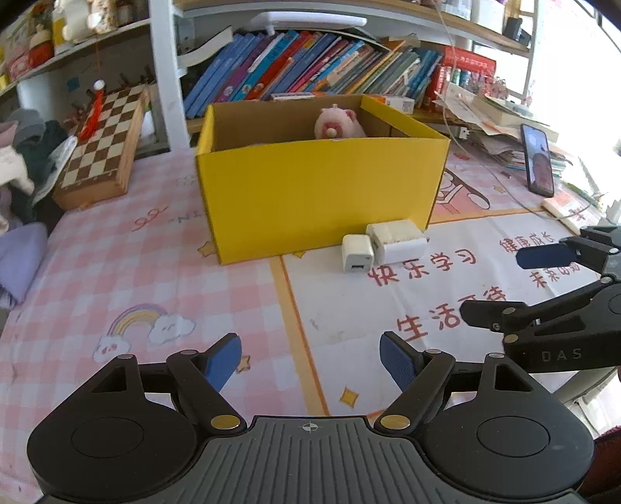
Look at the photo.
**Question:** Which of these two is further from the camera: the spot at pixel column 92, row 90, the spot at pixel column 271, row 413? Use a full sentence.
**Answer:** Between the spot at pixel column 92, row 90 and the spot at pixel column 271, row 413, the more distant from the lens is the spot at pixel column 92, row 90.

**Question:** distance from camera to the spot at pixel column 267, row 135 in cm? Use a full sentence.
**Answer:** The camera sees the spot at pixel column 267, row 135 at a depth of 39.8 cm.

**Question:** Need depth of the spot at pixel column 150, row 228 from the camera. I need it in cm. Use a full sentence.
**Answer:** From where the picture was taken, the spot at pixel column 150, row 228 is about 32.7 cm away.

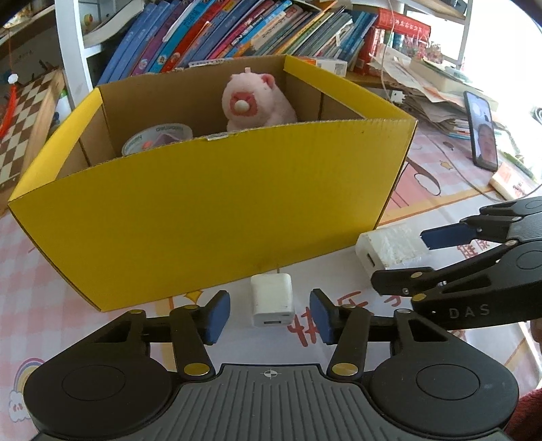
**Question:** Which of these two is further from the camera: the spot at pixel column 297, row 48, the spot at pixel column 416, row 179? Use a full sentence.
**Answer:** Between the spot at pixel column 297, row 48 and the spot at pixel column 416, row 179, the more distant from the lens is the spot at pixel column 297, row 48.

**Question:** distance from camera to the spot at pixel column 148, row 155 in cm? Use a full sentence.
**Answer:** The camera sees the spot at pixel column 148, row 155 at a depth of 9.1 cm.

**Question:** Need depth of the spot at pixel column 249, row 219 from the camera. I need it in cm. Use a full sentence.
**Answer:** From where the picture was taken, the spot at pixel column 249, row 219 is about 14.2 cm away.

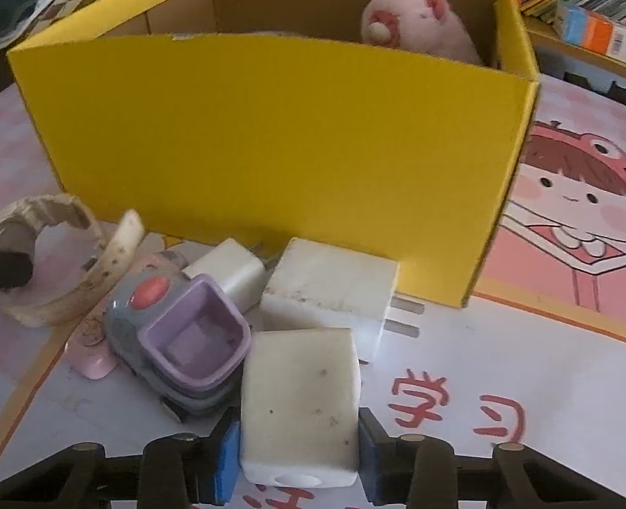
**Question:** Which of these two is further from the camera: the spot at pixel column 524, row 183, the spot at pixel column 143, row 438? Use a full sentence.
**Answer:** Between the spot at pixel column 524, row 183 and the spot at pixel column 143, row 438, the more distant from the lens is the spot at pixel column 524, row 183.

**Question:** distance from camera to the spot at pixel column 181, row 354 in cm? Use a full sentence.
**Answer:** The camera sees the spot at pixel column 181, row 354 at a depth of 15.2 cm.

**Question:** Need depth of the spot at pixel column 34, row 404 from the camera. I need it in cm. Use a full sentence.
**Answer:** From where the picture was taken, the spot at pixel column 34, row 404 is about 17.2 cm away.

